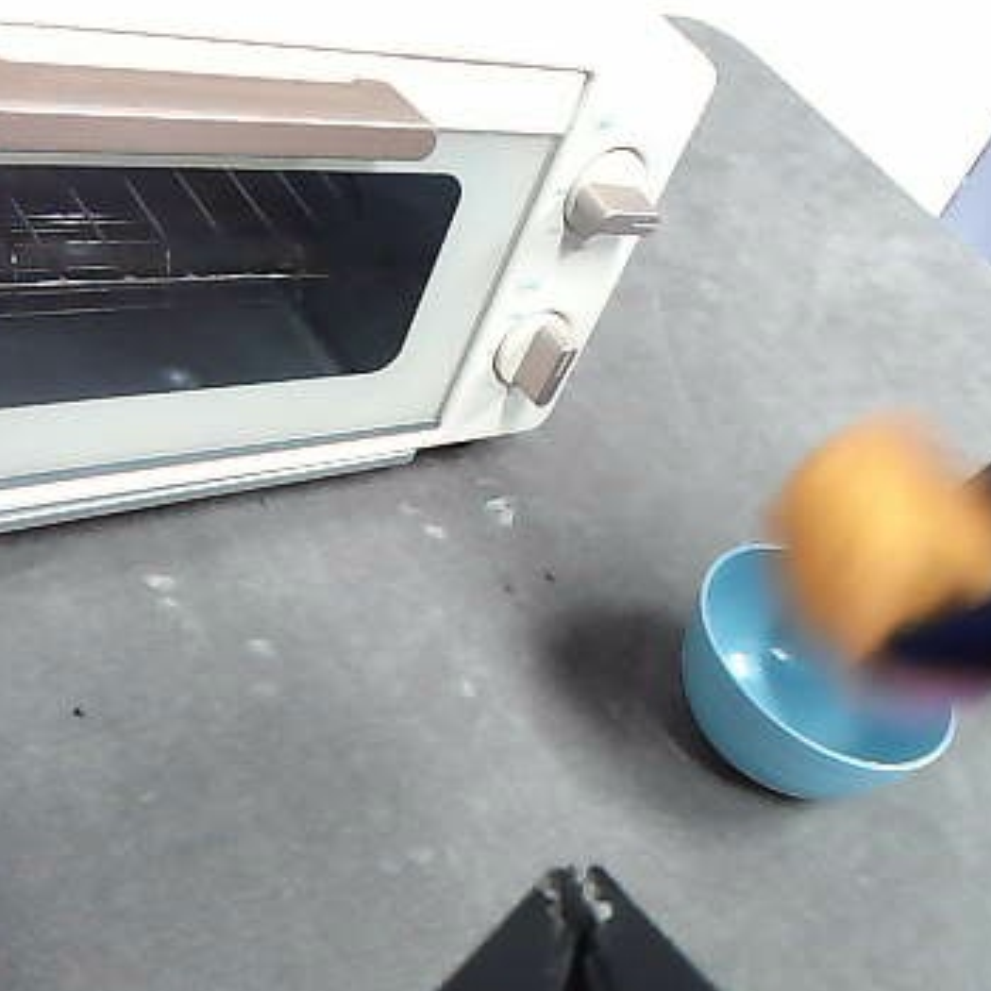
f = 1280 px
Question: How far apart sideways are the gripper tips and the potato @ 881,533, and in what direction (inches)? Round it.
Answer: Looks like 3 inches to the right.

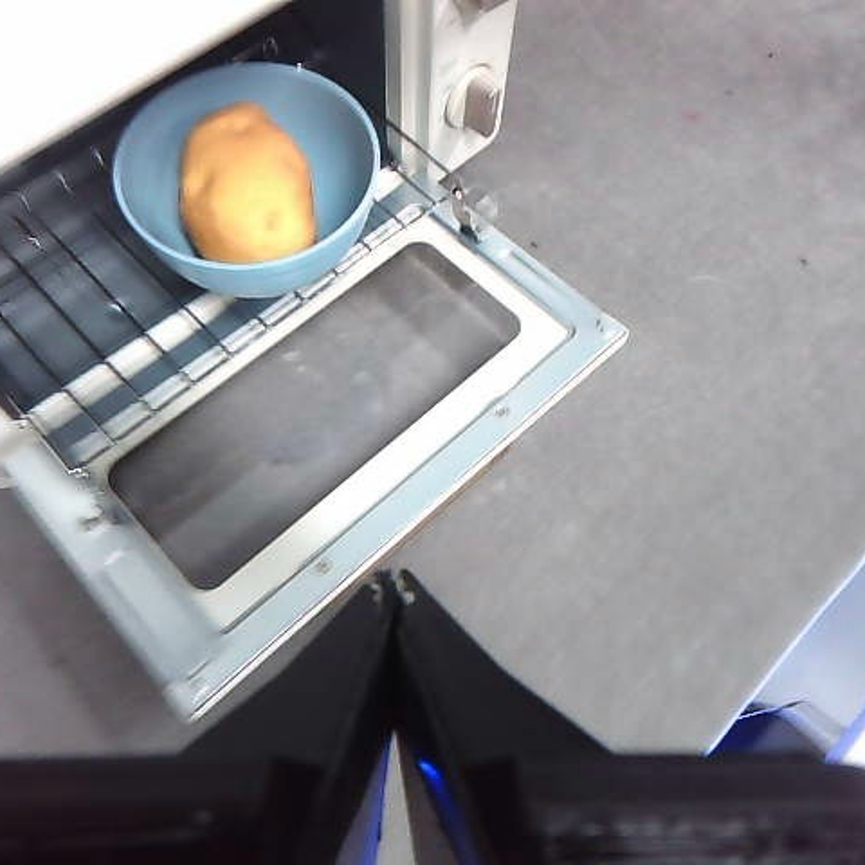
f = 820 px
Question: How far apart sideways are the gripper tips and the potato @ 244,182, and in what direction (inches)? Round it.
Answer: Looks like 3 inches to the left.

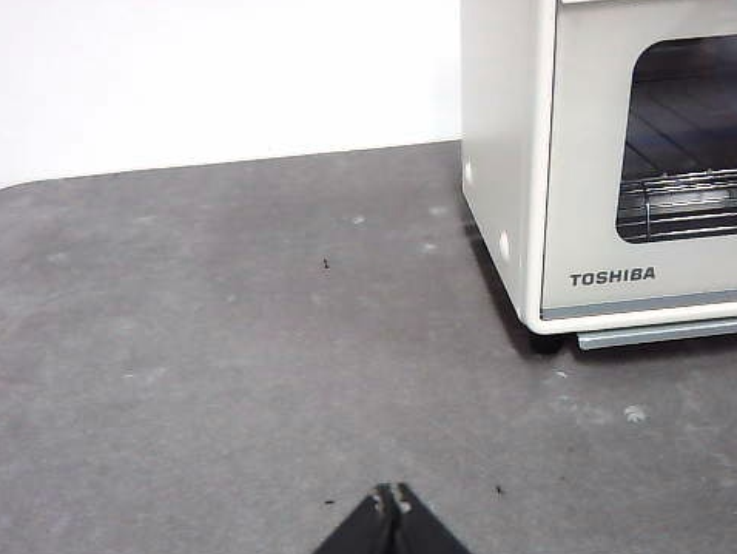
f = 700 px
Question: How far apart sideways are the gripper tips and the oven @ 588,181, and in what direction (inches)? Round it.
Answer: Looks like 3 inches to the right.

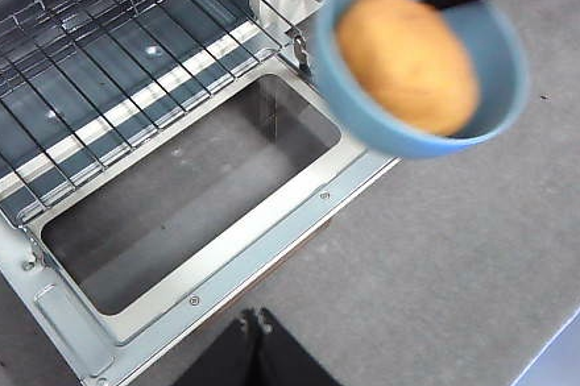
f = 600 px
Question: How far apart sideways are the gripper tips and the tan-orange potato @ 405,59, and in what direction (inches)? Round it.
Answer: Looks like 3 inches to the right.

